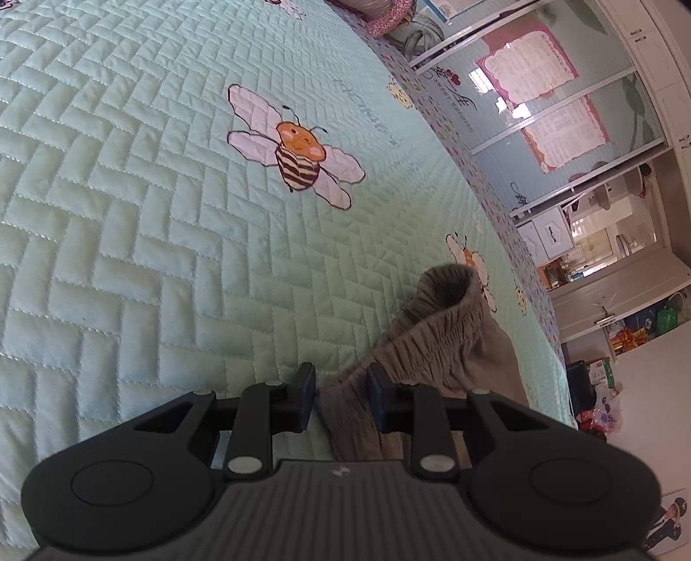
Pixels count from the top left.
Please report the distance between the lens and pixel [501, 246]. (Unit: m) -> 0.795 m
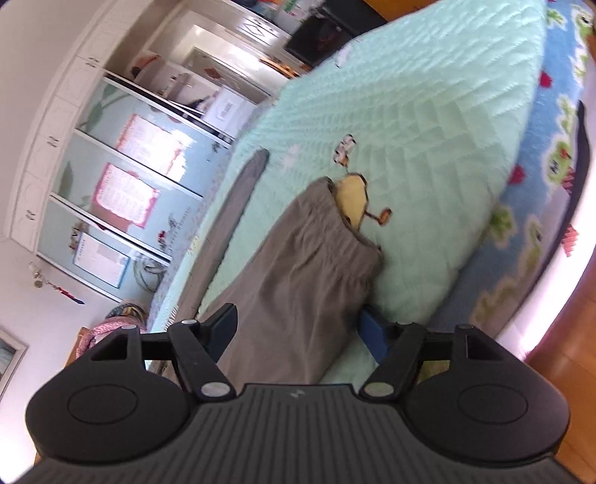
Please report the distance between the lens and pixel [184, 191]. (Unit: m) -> 2.427 m
